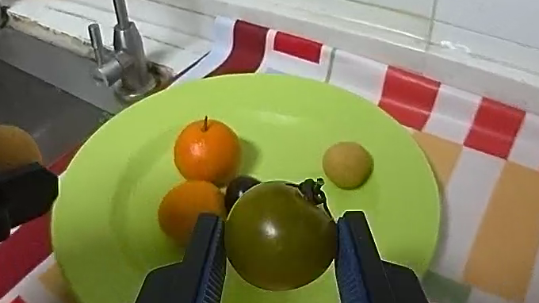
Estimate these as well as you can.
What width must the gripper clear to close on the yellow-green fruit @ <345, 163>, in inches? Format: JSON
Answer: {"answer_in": 1.1}
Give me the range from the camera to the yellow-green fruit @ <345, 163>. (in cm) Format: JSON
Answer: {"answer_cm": 27.8}
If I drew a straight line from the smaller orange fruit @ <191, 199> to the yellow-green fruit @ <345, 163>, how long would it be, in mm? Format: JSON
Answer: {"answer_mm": 90}
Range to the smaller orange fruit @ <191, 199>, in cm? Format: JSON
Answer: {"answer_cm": 24.6}
